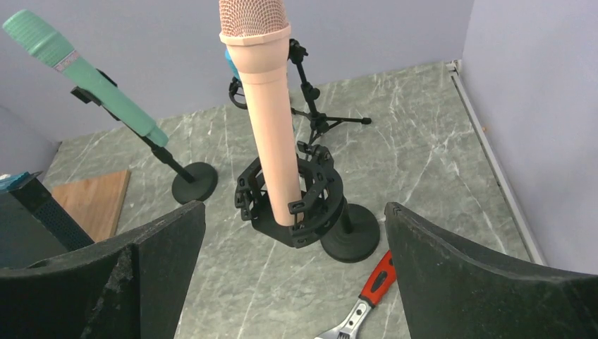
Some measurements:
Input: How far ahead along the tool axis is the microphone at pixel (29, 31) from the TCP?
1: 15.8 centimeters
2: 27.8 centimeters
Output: 2
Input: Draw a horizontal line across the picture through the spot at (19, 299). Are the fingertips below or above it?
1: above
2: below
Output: 1
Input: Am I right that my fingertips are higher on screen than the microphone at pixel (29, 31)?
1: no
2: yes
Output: 1
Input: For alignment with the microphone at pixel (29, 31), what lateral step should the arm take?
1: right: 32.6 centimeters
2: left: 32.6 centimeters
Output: 2
